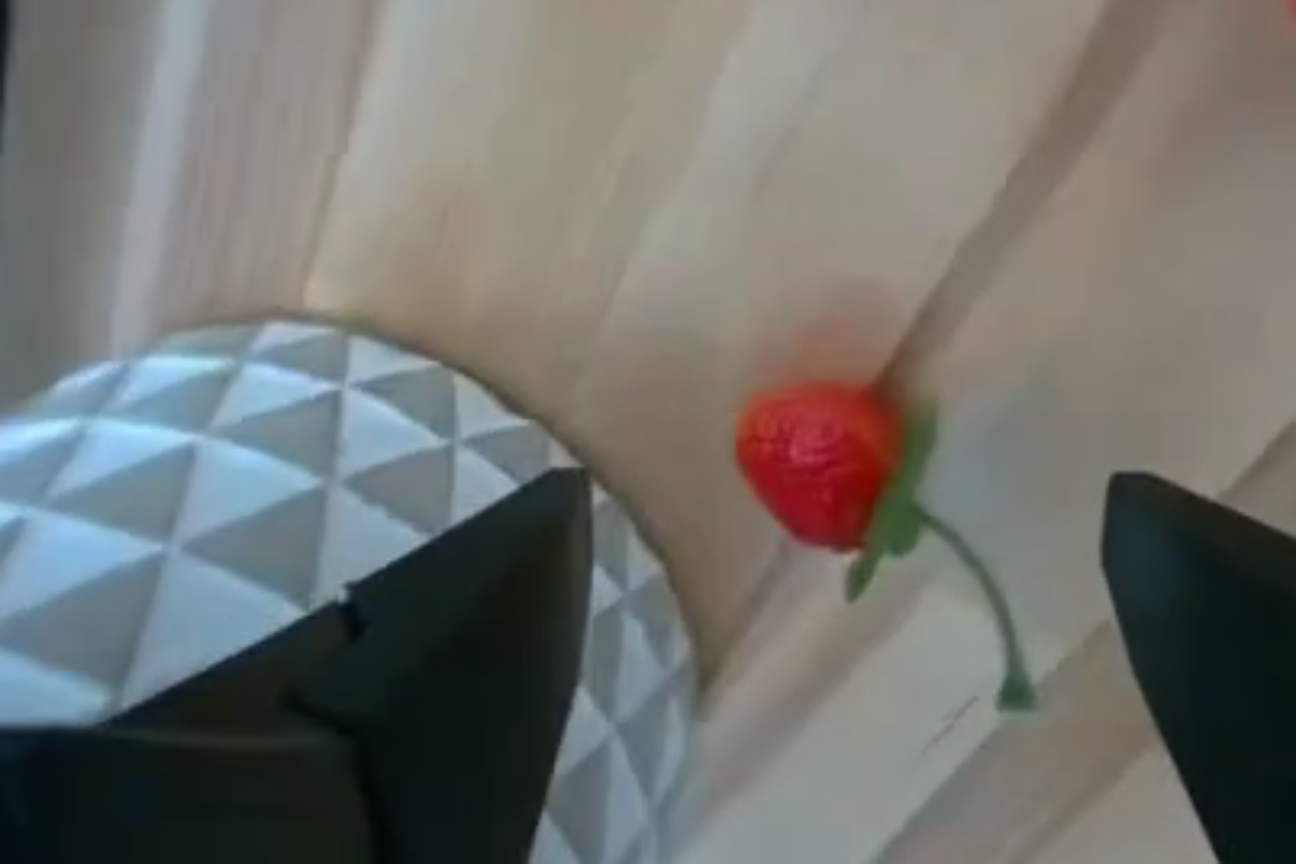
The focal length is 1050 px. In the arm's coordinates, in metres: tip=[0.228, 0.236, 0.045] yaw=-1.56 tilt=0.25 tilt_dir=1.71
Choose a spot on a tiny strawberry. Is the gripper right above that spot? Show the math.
Tiny strawberry: at (817, 459)
Spot straight below the gripper: (901, 368)
Gap right in the image: about -0.009 m
Gap up in the image: about -0.007 m
Image right, in the arm's axes = (cos(yaw), sin(yaw)) = (cos(-1.56), sin(-1.56)) = (0.011, -1.000)
Image up, in the arm's axes = (-sin(yaw), cos(yaw)) = (1.000, 0.011)
Move = gap right * image right + gap up * image up = -0.009 * (0.011, -1.000) + (-0.007) * (1.000, 0.011) = (-0.007, 0.009) m
New position = tip + move = (0.228, 0.236) + (-0.007, 0.009) = (0.221, 0.245) m
Distance to move = sqrt((-0.007)^2 + 0.009^2) = 0.011 m
Lined up (within 0.02 m)? 0.011 < 0.02, so yes
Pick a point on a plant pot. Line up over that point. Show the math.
Plant pot: at (140, 546)
Spot straight below the gripper: (901, 368)
Gap right in the image: about -0.075 m
Gap up in the image: about -0.004 m
Image right, in the arm's axes = (cos(yaw), sin(yaw)) = (cos(-1.56), sin(-1.56)) = (0.011, -1.000)
Image up, in the arm's axes = (-sin(yaw), cos(yaw)) = (1.000, 0.011)
Move = gap right * image right + gap up * image up = -0.075 * (0.011, -1.000) + (-0.004) * (1.000, 0.011) = (-0.005, 0.075) m
New position = tip + move = (0.228, 0.236) + (-0.005, 0.075) = (0.223, 0.311) m
Distance to move = sqrt((-0.005)^2 + 0.075^2) = 0.075 m
Lined up before moving (within 0.02 m)? 0.075 >= 0.02, so no
